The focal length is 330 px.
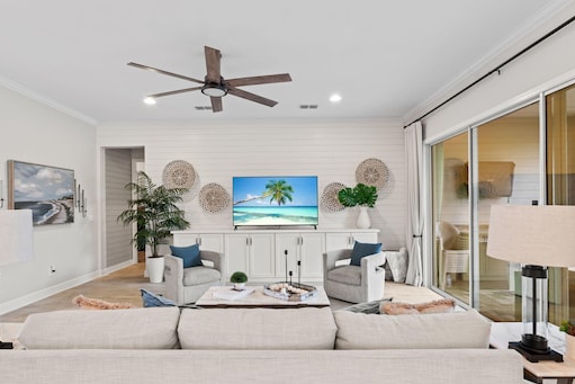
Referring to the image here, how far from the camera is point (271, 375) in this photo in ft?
4.07

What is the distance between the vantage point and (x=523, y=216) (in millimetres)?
1547

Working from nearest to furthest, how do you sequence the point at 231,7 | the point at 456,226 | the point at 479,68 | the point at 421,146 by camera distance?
1. the point at 231,7
2. the point at 479,68
3. the point at 456,226
4. the point at 421,146

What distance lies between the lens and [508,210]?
63.1 inches

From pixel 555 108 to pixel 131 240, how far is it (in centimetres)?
719

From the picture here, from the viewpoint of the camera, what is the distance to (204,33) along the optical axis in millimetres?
2903

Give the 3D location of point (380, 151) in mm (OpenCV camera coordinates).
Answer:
(1602, -686, 5794)

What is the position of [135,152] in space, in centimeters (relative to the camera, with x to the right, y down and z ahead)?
(-332, -85, 730)

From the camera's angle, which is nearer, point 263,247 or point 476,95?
point 476,95

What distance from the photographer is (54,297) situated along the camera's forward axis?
4.52 metres

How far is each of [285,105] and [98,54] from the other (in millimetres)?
2509

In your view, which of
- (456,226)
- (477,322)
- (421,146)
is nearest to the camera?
(477,322)

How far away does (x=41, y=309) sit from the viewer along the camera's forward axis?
159 inches

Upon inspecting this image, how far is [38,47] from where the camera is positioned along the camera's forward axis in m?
3.15

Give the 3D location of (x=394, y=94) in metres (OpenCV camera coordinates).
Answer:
(1.45, -1.32, 4.61)

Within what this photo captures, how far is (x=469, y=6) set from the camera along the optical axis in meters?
2.58

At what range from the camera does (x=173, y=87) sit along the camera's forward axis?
4.22 m

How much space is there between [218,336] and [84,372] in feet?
1.67

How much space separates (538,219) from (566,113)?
158cm

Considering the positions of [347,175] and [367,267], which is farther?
[347,175]

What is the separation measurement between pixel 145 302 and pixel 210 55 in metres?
1.85

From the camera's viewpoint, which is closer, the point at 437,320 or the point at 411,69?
the point at 437,320

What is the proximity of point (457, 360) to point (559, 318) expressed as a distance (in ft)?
6.47
